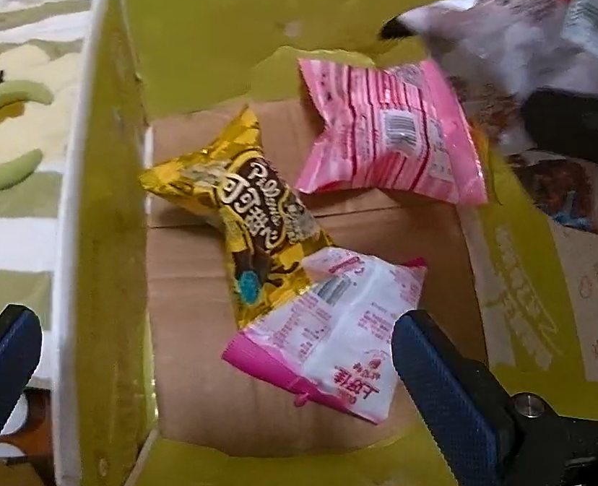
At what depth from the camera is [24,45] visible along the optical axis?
0.576 m

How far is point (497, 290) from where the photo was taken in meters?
0.283

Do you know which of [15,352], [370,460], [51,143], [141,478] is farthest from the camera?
[51,143]

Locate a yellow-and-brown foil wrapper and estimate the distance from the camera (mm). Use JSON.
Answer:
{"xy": [255, 217], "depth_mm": 251}

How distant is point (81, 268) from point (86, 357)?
35mm

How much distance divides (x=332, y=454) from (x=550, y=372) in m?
0.139

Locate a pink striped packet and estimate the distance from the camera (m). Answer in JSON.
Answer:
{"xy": [392, 130], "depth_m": 0.267}

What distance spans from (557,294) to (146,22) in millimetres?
306

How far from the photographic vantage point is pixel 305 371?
0.800 feet

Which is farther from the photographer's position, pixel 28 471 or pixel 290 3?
pixel 28 471

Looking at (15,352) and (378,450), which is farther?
(378,450)

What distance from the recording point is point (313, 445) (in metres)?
0.246

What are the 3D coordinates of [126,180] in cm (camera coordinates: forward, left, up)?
(23.8, 9.8, 3.5)

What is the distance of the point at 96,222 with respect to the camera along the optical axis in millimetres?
179

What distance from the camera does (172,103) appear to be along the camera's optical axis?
30.8 cm

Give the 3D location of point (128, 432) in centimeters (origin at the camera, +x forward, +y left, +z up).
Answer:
(18.8, 7.7, -9.3)

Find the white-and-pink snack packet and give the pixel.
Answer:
[327, 332]

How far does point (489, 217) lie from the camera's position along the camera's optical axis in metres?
0.289

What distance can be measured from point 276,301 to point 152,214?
104 millimetres

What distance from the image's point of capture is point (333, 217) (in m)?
0.310
